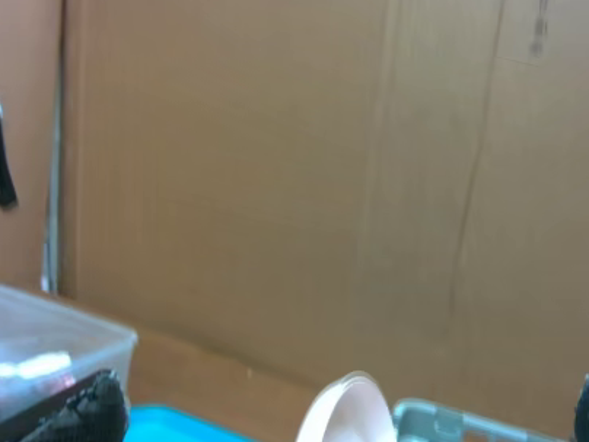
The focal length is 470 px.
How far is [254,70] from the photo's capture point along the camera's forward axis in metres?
0.76

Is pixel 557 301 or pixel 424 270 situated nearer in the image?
pixel 557 301

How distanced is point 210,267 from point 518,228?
512mm

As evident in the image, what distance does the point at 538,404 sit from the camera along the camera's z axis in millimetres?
568

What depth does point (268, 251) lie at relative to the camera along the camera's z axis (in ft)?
2.53

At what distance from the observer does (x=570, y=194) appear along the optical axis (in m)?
0.53

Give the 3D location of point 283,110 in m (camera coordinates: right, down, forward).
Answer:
(-0.014, -0.171, 0.736)

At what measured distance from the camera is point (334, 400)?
311mm

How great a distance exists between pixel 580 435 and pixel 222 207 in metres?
0.76

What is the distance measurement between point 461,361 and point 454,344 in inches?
0.93

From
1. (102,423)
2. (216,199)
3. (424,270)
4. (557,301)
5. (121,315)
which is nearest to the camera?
(102,423)

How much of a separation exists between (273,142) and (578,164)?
1.426 feet

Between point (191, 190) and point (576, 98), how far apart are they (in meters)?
0.62

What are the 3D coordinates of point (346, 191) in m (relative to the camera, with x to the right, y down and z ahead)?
(0.077, -0.042, 0.686)

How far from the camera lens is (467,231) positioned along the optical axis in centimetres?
59.7

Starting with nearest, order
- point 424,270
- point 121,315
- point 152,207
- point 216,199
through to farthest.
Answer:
point 424,270, point 216,199, point 152,207, point 121,315

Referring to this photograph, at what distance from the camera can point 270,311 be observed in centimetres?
77.9

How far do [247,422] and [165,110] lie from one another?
0.56 meters

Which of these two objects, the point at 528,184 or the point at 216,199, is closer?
the point at 528,184

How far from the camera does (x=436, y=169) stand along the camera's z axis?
0.61m

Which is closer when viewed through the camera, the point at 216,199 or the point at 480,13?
the point at 480,13

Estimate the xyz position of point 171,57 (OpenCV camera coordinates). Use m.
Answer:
(-0.215, -0.289, 0.867)

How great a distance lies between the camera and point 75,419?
0.273ft
